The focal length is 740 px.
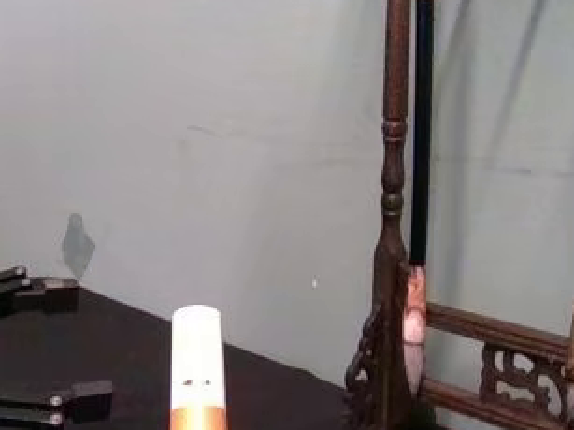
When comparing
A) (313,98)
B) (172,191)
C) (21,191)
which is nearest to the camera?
(313,98)

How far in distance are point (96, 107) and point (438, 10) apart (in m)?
0.38

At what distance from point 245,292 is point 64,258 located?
0.30m

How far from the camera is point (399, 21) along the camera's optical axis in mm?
385

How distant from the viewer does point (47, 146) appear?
2.599ft

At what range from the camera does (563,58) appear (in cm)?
41.1

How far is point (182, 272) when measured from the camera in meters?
0.67

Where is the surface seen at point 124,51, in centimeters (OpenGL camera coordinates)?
(-14.9, 15.0, -66.7)

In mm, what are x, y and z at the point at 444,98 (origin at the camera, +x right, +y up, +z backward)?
(91, 68, -460)

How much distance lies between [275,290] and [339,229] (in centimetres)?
8.6

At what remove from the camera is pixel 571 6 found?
404mm

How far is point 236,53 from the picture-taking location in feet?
1.88

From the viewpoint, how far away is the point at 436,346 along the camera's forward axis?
0.48 metres

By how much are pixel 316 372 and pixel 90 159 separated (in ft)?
1.08

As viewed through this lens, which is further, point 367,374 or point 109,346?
point 109,346

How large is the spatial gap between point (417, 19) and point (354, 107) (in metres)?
0.14

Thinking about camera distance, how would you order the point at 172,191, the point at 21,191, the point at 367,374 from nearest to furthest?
the point at 367,374
the point at 172,191
the point at 21,191

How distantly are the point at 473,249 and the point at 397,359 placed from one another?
0.09m

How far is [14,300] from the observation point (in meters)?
0.36

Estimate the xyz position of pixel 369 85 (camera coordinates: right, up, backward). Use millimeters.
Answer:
(52, 84, -500)

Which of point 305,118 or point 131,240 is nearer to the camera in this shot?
point 305,118

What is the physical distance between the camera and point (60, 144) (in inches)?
30.41

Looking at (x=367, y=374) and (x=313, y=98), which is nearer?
(x=367, y=374)
